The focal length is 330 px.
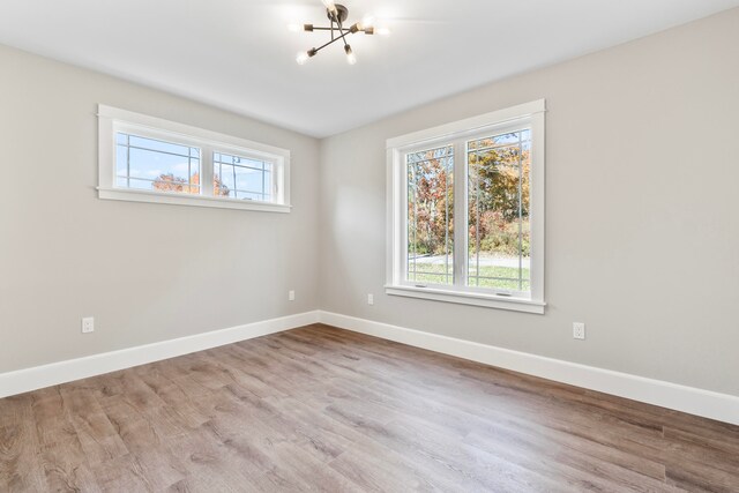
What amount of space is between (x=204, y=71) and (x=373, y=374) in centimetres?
286

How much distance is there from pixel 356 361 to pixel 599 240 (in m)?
2.21

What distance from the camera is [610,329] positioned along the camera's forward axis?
2.40 metres

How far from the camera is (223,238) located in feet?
11.7

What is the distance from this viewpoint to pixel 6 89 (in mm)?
2367

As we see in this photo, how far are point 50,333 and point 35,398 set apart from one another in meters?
0.48

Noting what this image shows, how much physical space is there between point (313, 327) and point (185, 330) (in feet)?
4.88

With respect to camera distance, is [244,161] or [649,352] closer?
[649,352]

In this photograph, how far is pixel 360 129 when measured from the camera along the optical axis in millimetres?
4066

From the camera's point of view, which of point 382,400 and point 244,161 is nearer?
point 382,400

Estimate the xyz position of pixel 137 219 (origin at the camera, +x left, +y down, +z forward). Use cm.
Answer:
(206, -24, 296)

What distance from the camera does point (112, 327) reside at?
2826 mm

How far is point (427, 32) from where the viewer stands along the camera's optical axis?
2244 millimetres

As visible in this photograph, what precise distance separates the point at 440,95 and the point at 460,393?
104 inches

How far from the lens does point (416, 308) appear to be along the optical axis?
353 cm

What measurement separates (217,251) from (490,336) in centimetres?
284

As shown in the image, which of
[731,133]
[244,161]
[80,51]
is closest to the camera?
[731,133]

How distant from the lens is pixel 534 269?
2738 millimetres

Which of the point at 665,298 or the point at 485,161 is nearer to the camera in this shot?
the point at 665,298

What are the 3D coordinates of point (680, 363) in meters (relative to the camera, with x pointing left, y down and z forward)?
(-2.02, 0.76, 2.15)

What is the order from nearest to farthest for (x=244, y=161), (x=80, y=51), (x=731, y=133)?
(x=731, y=133) → (x=80, y=51) → (x=244, y=161)

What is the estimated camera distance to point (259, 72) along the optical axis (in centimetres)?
275

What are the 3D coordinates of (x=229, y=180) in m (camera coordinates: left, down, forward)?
(1.55, -0.73, 3.68)
